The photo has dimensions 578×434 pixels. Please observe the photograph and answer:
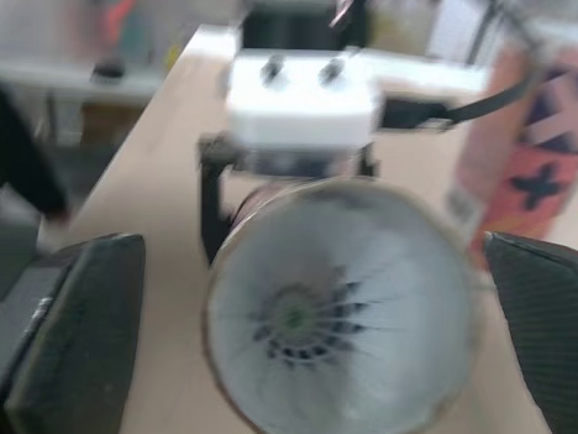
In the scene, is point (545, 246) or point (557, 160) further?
point (557, 160)

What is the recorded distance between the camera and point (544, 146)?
0.25m

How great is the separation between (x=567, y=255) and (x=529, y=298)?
11 mm

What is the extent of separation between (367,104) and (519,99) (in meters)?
0.13

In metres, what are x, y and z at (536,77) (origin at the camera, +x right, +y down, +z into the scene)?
(0.122, -0.069, 0.243)

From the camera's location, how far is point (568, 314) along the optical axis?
76 millimetres

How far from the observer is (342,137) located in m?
0.16

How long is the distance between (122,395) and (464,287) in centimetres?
9.2

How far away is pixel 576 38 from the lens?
0.23m

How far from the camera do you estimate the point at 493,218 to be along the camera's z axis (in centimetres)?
28.4

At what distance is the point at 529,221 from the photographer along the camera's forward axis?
0.28 meters

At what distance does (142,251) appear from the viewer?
0.10 meters

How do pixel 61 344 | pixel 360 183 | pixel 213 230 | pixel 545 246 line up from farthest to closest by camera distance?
pixel 213 230 > pixel 360 183 > pixel 545 246 > pixel 61 344

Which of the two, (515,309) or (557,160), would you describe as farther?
(557,160)

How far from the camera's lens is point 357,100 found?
0.528ft

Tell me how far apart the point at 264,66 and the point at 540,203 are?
0.18m

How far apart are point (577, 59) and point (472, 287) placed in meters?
0.16

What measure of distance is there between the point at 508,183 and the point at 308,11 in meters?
0.14

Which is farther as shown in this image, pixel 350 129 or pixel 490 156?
pixel 490 156

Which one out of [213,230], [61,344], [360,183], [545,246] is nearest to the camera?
[61,344]

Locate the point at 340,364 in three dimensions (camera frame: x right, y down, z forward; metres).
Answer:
(0.016, 0.046, 0.152)

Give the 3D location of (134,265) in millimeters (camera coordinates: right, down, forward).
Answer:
(-29, 9, 90)

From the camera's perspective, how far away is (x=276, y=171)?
0.17 m
